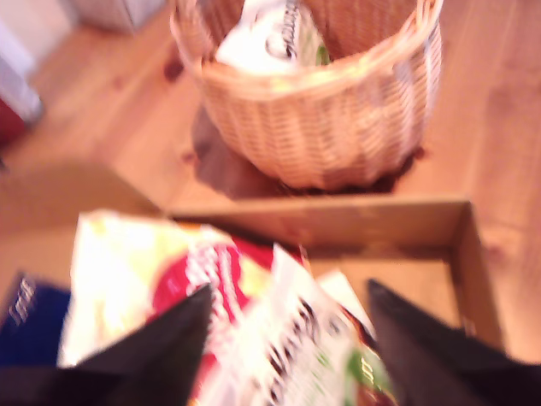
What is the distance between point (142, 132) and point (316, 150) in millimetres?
233

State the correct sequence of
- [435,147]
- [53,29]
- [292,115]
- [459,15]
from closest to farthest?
[292,115], [435,147], [459,15], [53,29]

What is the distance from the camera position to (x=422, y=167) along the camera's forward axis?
12.85 inches

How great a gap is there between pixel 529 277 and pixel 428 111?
13.6cm

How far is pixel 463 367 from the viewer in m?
0.076

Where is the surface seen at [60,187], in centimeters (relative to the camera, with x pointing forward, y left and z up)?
(26.8, 14.3, 1.0)

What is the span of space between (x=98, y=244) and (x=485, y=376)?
0.665 ft

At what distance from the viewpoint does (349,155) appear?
276 millimetres

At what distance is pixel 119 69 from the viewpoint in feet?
1.629

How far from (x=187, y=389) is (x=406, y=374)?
0.057 meters

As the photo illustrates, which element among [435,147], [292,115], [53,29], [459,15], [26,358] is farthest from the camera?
[53,29]

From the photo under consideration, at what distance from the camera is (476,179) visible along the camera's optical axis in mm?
310

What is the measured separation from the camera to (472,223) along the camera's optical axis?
0.231 m

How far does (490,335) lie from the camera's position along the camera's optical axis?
8.56 inches

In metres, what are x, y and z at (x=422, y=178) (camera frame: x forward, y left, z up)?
(0.321, -0.126, 0.021)

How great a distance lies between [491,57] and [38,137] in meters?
0.494

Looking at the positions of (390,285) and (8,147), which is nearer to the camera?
(390,285)

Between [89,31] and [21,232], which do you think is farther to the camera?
[89,31]

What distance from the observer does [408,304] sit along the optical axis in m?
0.108

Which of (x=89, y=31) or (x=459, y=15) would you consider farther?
(x=89, y=31)

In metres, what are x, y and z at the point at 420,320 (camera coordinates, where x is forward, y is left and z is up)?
(0.097, -0.038, -0.030)

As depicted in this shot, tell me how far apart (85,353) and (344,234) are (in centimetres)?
18.1

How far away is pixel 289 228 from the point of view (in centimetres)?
28.2
